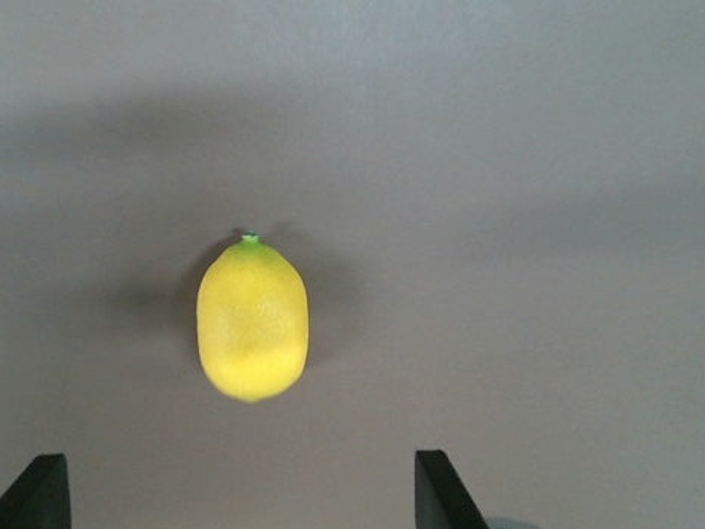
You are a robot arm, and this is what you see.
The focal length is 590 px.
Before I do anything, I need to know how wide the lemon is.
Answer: 0.057 metres
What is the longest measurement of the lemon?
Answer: 0.091 metres
